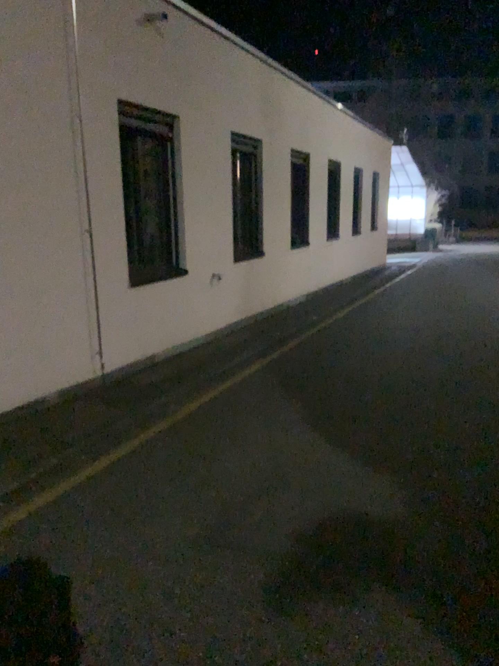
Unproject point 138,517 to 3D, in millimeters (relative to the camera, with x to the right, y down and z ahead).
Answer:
(-581, 1007, 2916)

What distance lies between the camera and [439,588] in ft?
7.52

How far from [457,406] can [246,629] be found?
2899mm

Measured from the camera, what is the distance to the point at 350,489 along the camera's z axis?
3.17 m

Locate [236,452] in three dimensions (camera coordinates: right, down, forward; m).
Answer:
(-0.08, 0.86, 3.75)

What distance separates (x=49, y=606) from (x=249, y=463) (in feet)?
5.16

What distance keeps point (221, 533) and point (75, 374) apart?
253 centimetres

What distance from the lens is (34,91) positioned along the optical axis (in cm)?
411

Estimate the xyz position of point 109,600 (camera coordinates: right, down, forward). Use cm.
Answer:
(-57, 112, 226)

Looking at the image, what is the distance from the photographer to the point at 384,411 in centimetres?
438

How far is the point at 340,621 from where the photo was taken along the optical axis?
210 cm

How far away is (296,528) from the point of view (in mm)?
2771

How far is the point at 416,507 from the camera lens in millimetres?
2945

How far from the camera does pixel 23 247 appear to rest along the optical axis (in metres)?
4.15

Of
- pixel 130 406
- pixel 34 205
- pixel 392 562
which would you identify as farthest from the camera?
pixel 130 406

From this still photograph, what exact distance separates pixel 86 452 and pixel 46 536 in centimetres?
102

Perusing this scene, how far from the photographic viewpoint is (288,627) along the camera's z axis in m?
2.09

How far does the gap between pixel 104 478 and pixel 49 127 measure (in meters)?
2.70

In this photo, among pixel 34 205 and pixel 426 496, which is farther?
pixel 34 205

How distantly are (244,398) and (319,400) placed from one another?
0.66 m

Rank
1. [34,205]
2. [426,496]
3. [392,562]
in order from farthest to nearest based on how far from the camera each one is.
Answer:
[34,205], [426,496], [392,562]
